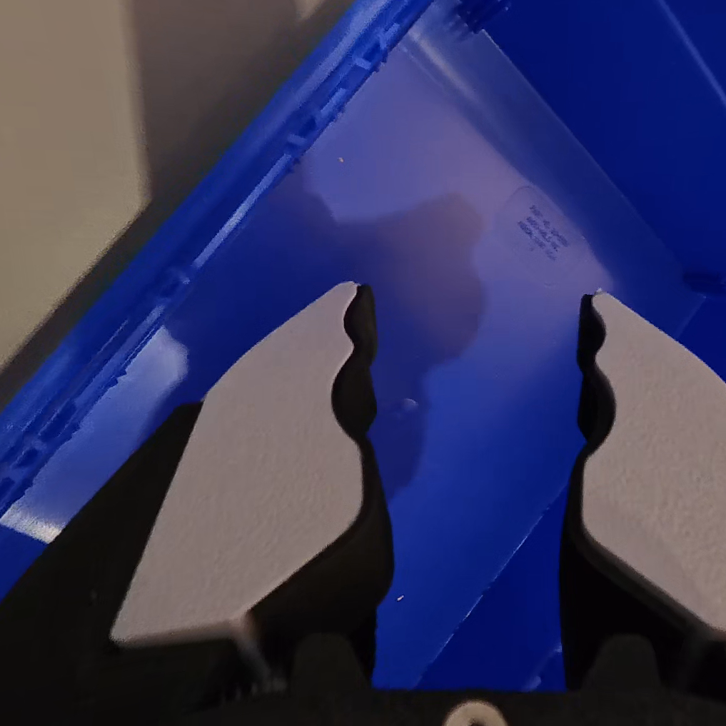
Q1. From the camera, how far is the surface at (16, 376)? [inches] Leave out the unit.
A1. 8.2

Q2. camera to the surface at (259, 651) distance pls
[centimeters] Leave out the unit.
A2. 6.7

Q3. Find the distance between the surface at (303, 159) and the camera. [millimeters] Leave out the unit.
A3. 205

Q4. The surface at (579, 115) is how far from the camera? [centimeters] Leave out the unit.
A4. 20.6

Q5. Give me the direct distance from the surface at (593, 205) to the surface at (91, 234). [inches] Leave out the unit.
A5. 7.4

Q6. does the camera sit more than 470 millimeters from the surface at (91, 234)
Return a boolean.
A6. False

